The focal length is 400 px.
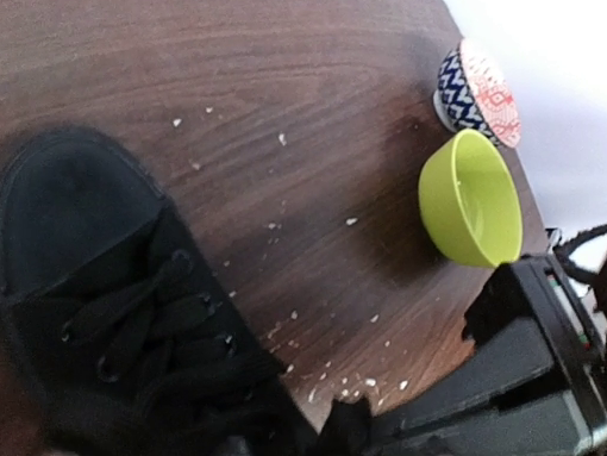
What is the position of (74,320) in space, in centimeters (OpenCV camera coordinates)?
(-7.3, 2.8, 11.1)

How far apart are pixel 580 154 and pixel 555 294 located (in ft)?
1.611

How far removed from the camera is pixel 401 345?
261mm

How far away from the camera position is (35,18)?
0.155m

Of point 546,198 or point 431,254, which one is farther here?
point 546,198

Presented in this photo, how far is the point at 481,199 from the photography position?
327mm

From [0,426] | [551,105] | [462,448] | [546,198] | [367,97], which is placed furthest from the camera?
[546,198]

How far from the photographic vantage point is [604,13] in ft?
1.232

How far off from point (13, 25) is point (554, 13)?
59.1 centimetres

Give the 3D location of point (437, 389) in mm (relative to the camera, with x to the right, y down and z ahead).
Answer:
(38, 46, 102)

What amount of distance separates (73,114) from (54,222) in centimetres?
7.5

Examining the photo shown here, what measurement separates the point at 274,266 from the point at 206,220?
4.4 cm

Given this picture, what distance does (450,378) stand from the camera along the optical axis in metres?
0.104

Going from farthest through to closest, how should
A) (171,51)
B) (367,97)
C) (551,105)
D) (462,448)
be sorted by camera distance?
(551,105)
(367,97)
(171,51)
(462,448)

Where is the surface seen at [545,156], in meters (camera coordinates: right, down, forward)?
(0.355, -0.110, 0.512)

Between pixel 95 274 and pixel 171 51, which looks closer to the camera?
pixel 95 274

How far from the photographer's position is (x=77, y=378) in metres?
0.108

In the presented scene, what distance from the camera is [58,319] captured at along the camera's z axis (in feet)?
0.360

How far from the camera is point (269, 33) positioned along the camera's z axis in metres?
0.253

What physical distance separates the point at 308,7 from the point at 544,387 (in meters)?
0.298

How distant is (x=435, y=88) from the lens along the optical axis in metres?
0.380

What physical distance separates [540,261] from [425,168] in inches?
6.96

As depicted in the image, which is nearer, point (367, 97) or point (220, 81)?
point (220, 81)
